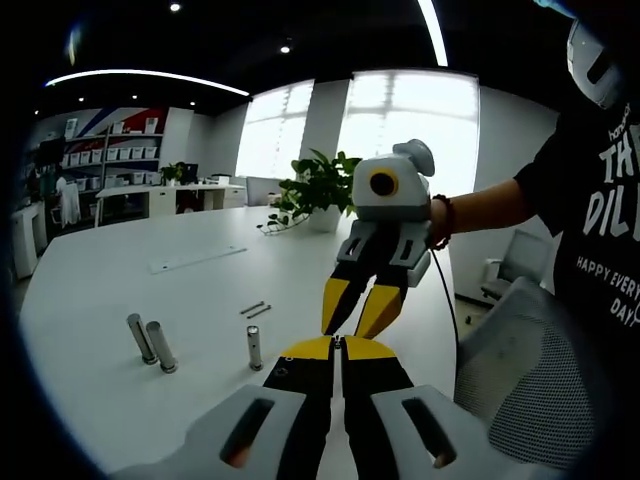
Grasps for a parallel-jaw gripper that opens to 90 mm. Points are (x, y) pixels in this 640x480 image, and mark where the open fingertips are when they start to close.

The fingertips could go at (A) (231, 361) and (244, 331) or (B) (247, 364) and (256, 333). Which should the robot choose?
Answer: B

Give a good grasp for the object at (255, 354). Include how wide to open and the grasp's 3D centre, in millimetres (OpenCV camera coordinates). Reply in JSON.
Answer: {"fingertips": [[241, 349], [267, 348]], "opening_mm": 31, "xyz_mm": [-89, 120, 206]}

